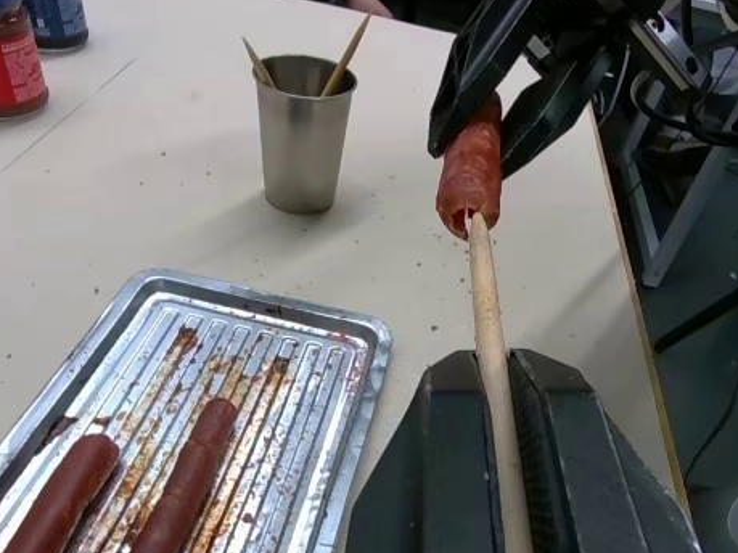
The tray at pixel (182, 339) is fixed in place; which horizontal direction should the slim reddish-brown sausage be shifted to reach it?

Left.

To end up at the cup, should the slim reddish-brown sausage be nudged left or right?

Left.

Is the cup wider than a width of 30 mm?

Yes.

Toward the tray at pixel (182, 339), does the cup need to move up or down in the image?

Down.

